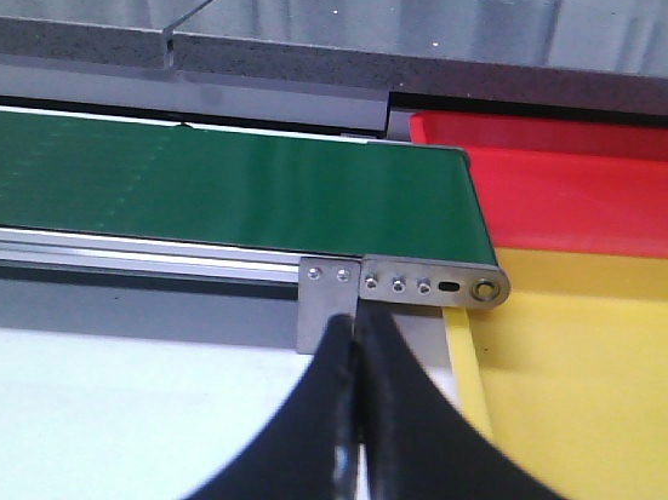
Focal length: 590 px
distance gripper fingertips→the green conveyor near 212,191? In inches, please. 10.7
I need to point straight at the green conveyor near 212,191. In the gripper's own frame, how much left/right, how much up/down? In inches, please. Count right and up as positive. [-3.5, -2.2]
